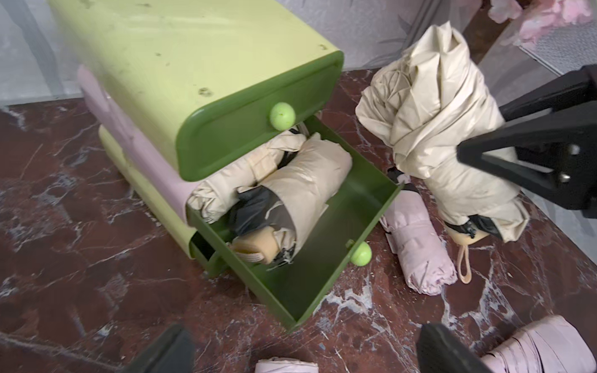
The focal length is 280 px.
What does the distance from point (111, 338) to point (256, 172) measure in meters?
0.215

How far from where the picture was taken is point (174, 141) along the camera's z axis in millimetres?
193

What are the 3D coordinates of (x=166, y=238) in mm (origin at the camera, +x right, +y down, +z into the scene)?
(-167, 61, 366)

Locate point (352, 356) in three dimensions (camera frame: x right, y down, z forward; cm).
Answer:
(6.3, 18.5, 33.6)

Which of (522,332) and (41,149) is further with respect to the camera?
(41,149)

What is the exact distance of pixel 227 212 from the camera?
0.936 ft

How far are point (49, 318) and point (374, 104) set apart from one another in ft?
1.207

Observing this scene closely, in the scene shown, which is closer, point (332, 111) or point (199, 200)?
point (199, 200)

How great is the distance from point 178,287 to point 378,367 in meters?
0.249

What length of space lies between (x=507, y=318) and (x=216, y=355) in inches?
15.80

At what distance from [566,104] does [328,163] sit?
199 millimetres

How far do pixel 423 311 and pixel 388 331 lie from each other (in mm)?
62

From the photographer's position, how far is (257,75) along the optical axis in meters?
0.224

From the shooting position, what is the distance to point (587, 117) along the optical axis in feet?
0.514

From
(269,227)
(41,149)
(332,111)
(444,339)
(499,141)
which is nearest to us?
(444,339)

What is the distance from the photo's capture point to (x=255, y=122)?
0.247m

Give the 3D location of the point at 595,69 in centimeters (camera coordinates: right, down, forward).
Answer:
(19.8, -7.3, 18.2)

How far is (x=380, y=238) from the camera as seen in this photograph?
0.440 metres

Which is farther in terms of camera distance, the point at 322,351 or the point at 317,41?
the point at 322,351

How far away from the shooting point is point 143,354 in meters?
0.080

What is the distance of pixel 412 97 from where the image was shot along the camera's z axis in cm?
18.5

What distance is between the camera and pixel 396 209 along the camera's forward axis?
410mm

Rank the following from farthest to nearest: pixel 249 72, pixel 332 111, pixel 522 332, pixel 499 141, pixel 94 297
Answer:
pixel 332 111
pixel 522 332
pixel 94 297
pixel 249 72
pixel 499 141
